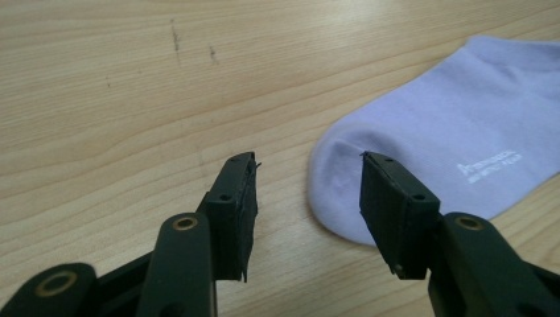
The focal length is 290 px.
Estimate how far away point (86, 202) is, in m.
0.14
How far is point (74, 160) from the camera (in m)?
0.15
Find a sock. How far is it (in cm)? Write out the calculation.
Position in the image: (465, 124)
Endpoints: (409, 84), (490, 215)
Apparent size = sqrt((490 - 409)^2 + (215 - 84)^2) = 154 px
True size ≈ 8.2 cm
Distance = focal length * true size / apparent size = 290 * 8.2 / 154 = 15.4 cm
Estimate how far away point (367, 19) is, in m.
0.20
